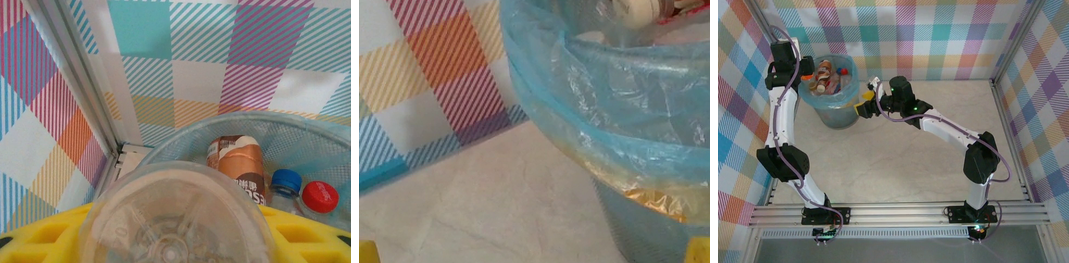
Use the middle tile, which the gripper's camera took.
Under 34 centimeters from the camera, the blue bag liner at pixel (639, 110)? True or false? true
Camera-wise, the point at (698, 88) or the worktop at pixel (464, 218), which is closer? The closer one is the point at (698, 88).
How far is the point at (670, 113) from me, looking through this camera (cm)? Somewhere near 18.5 centimeters.
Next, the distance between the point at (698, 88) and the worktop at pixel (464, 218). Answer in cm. About 38.8 centimeters apart.
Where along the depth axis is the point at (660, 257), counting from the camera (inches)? The depth is 13.4 inches.
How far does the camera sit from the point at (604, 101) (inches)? 7.8 inches or so.
